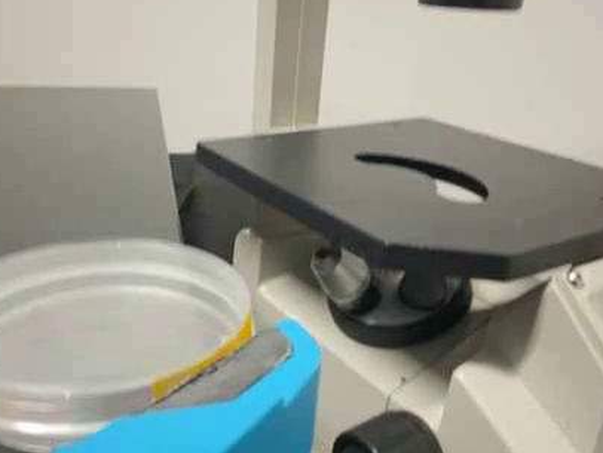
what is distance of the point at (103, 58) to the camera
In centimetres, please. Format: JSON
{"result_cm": 81.3}
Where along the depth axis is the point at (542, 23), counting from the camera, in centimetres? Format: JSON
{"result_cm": 51.0}
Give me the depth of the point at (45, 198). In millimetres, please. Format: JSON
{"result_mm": 327}
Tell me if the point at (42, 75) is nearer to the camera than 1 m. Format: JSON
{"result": true}
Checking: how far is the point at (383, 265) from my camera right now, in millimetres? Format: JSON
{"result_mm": 245}
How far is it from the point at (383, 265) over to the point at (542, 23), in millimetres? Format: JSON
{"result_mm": 346}
